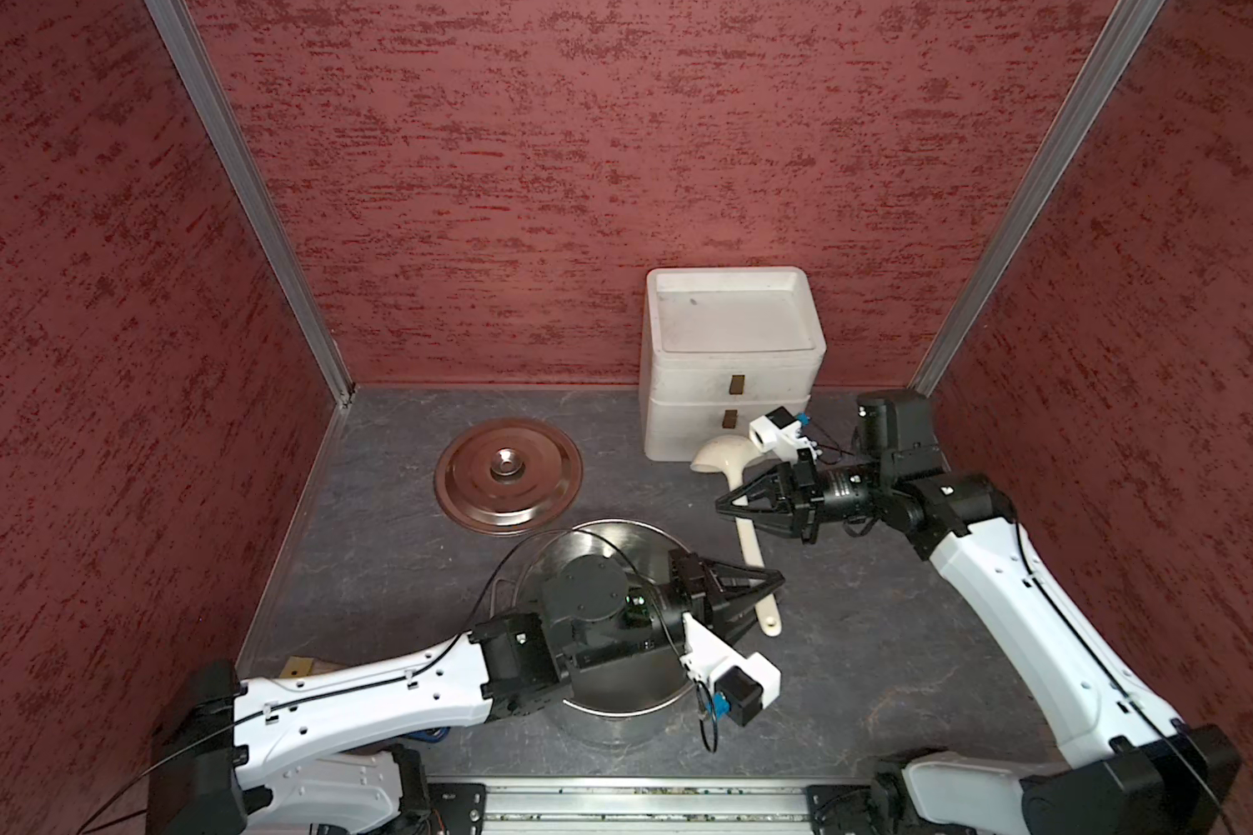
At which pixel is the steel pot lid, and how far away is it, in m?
(500, 477), 1.080 m
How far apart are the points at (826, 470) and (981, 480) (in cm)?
13.7
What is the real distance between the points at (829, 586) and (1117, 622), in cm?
35.8
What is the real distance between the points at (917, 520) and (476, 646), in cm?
39.7
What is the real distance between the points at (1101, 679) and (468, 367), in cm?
107.3
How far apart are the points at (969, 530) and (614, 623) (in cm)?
30.6
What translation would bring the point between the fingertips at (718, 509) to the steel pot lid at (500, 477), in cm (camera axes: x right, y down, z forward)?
-30.8, -1.2, 43.3
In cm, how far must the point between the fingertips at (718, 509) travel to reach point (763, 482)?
5.6
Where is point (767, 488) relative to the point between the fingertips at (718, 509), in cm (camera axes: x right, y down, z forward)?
5.5, -2.2, 0.9
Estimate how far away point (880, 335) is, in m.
1.175
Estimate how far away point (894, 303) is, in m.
1.110
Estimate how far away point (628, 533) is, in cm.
69.7
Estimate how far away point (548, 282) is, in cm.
107.4
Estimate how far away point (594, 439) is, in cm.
115.1
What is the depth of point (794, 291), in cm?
104.3
